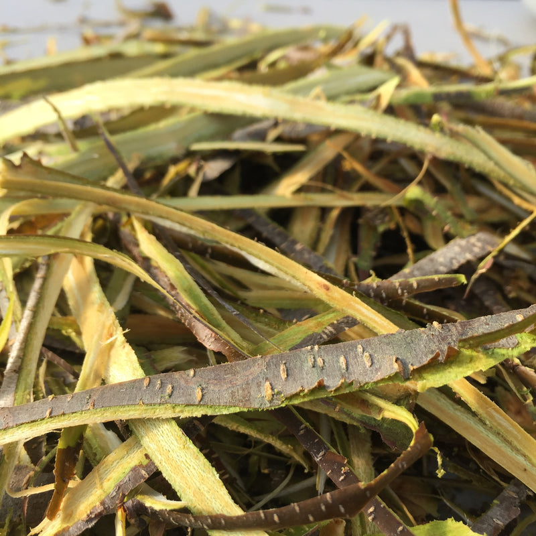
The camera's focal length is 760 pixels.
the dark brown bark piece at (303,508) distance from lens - 21 centimetres
